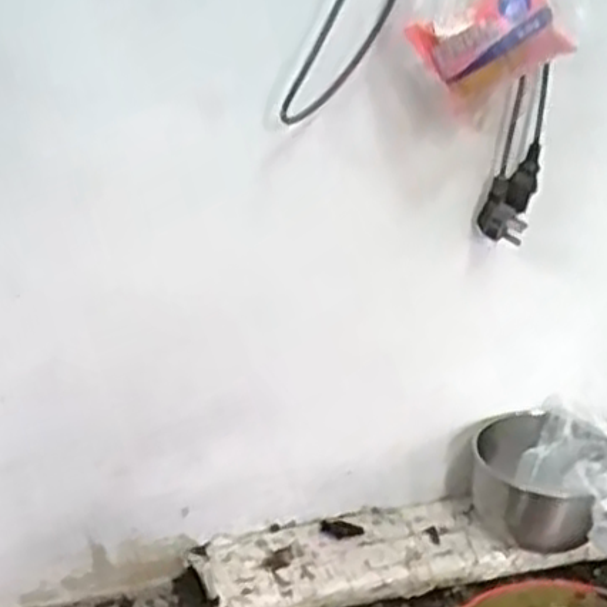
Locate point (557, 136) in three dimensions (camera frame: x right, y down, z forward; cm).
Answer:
(22.8, -14.8, 93.3)

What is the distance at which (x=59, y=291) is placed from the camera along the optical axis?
901 millimetres

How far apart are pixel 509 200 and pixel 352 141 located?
0.533 ft

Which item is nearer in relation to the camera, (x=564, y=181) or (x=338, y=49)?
(x=338, y=49)

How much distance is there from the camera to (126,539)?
3.114 feet

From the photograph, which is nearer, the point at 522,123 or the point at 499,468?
the point at 522,123

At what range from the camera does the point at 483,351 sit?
1.00 meters

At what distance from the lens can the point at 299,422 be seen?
3.161 ft

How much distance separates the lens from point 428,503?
104.5 cm

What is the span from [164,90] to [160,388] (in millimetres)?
310

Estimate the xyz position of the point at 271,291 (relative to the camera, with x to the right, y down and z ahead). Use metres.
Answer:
(-0.032, -0.011, 0.950)

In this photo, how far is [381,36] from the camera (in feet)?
2.78

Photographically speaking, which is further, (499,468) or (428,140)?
(499,468)

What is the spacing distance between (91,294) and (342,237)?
0.24m

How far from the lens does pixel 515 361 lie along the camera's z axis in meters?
1.02

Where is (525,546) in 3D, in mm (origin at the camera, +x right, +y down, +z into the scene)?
(222, 244, 970)

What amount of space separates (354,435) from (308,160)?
0.28m

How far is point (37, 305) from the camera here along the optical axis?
2.945 feet

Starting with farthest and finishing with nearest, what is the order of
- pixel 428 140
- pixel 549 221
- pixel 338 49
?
1. pixel 549 221
2. pixel 428 140
3. pixel 338 49

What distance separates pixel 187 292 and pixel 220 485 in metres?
0.20

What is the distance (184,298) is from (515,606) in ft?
1.39

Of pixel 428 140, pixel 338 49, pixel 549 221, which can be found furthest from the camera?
pixel 549 221

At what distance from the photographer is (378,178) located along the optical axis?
898 millimetres
